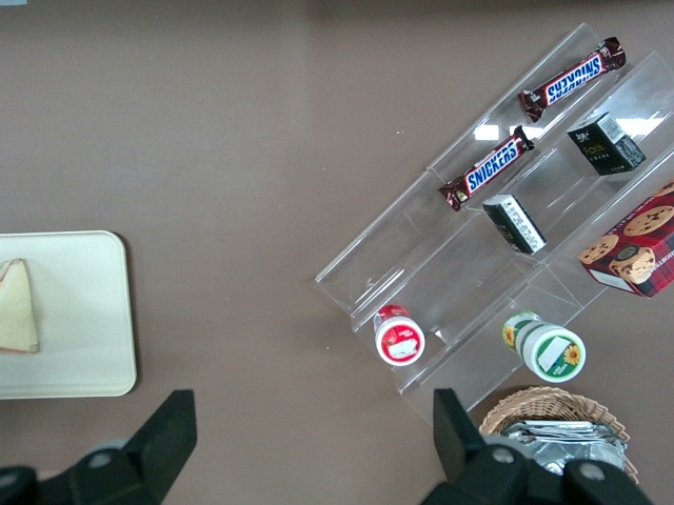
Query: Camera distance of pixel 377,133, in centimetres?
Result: 59.3 cm, roughly.
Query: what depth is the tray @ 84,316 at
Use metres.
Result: Roughly 0.629 m.
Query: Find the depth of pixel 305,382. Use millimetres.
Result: It's 630 mm away.
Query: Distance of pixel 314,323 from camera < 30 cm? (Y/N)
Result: N.
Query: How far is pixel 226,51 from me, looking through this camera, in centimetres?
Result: About 58.2 cm.
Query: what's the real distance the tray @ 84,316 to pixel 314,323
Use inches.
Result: I'd say 13.5 in.
